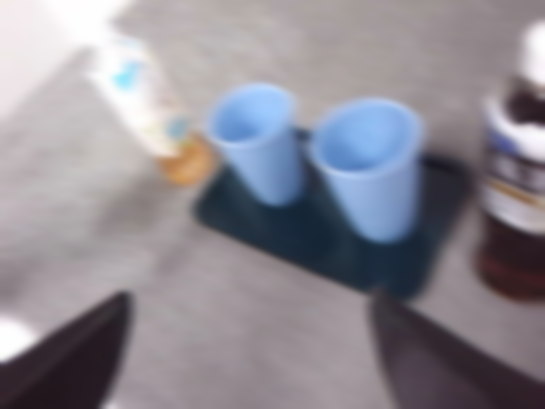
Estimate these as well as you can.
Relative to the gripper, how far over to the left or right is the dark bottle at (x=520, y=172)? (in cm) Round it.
14 centimeters right.
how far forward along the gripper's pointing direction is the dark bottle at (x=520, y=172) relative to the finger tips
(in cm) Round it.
11 centimeters.
